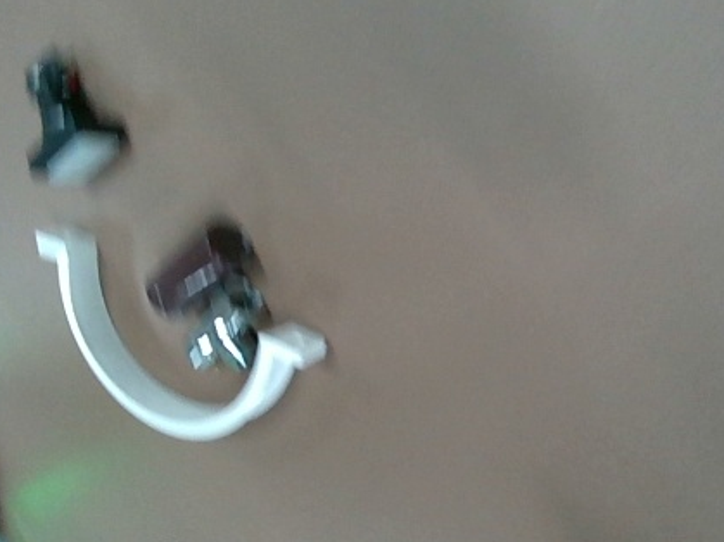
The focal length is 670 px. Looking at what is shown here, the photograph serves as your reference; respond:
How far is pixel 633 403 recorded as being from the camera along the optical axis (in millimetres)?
285

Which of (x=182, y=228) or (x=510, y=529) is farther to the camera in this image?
(x=182, y=228)

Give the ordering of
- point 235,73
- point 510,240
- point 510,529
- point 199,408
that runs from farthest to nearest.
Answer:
point 199,408 → point 235,73 → point 510,529 → point 510,240

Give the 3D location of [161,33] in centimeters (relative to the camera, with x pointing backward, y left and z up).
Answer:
(-37.1, 10.3, 12.2)

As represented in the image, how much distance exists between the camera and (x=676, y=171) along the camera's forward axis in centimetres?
25.8

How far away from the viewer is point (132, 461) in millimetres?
471

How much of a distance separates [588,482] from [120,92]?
1.067 feet

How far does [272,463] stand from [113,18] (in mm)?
264

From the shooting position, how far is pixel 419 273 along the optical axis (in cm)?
32.5

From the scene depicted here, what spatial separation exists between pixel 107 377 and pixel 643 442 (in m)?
0.316

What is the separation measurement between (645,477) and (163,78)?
0.318m

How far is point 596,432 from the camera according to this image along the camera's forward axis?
29.7 centimetres

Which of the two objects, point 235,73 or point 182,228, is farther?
point 182,228

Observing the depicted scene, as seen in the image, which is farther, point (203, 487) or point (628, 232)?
point (203, 487)

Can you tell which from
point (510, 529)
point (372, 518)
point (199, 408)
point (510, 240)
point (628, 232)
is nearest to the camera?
point (628, 232)

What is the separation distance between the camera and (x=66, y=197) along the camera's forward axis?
43.8 centimetres

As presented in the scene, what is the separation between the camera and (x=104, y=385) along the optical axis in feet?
1.530

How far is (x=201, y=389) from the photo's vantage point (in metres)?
0.420

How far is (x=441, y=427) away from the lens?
0.338m

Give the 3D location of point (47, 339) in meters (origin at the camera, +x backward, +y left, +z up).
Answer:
(-0.483, 0.217, -0.049)

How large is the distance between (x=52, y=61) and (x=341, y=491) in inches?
11.44

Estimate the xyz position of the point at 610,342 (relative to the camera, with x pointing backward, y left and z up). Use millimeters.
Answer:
(-285, -110, -32)

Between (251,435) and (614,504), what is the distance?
216 millimetres
